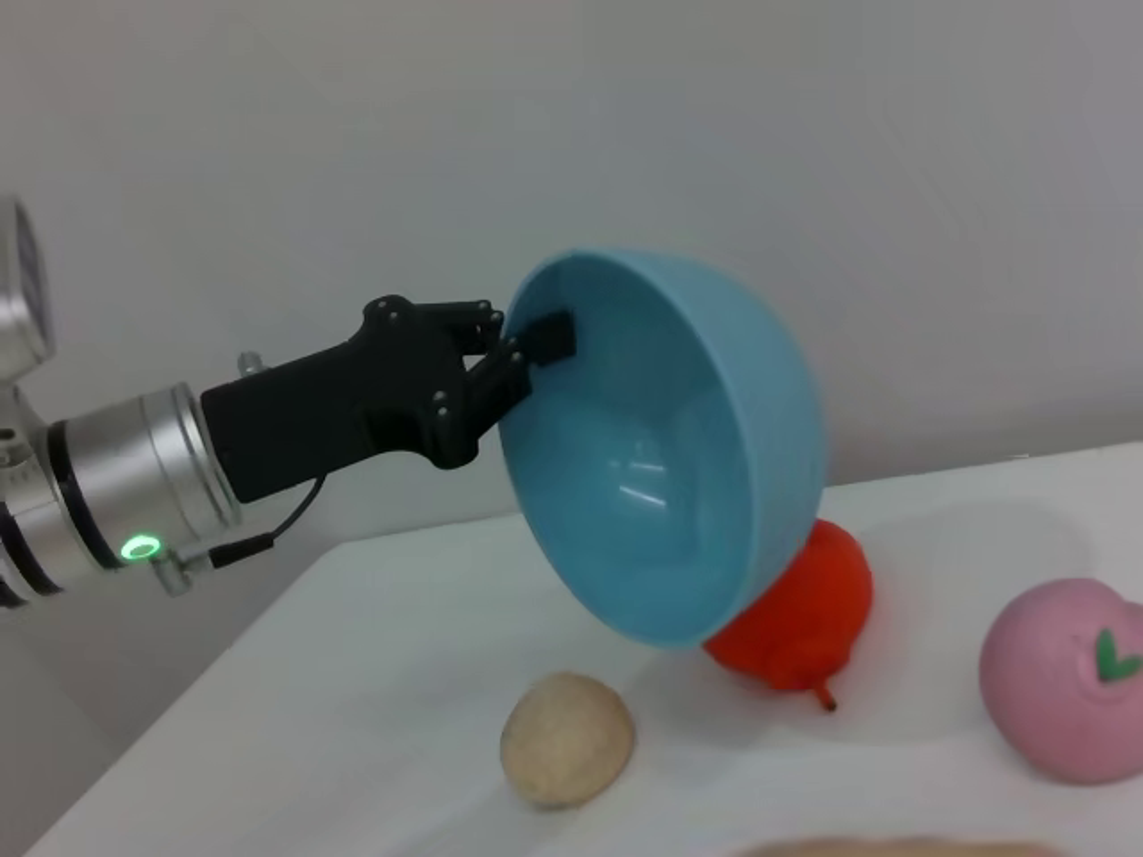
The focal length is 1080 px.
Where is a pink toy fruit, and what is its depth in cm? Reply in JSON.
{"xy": [1061, 659], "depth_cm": 35.6}
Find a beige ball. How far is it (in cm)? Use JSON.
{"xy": [568, 732], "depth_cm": 47.5}
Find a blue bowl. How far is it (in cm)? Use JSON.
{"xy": [665, 450], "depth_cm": 47.1}
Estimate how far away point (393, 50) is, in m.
0.593
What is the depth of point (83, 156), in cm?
76.1
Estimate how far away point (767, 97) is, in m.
0.512
